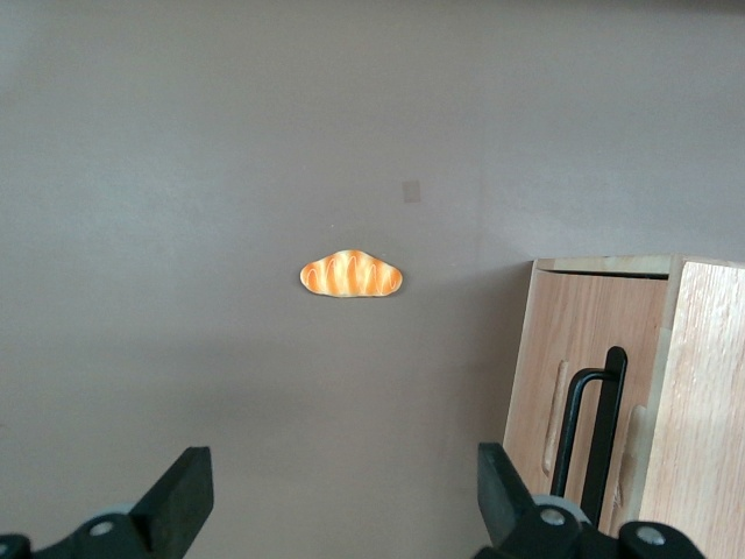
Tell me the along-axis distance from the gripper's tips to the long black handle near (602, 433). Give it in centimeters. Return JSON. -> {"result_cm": 18.8}
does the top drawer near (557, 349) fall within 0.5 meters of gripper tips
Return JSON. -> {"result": true}
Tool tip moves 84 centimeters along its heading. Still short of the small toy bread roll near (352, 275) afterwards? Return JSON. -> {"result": false}
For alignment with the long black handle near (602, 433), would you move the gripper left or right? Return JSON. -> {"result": "right"}
